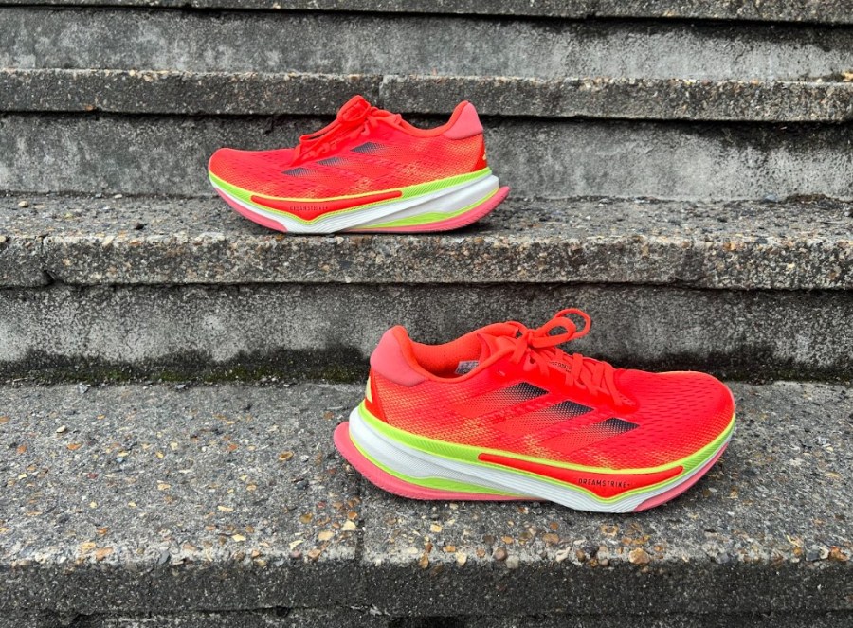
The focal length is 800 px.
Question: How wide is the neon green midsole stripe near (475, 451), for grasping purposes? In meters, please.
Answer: 0.015 meters

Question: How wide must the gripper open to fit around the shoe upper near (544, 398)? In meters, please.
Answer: 0.111 meters

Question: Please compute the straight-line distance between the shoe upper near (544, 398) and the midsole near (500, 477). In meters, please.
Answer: 0.068 meters

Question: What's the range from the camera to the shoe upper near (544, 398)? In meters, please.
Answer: 0.607 meters

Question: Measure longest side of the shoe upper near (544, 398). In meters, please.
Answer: 0.273 meters

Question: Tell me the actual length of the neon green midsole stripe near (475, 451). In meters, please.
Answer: 0.261 meters

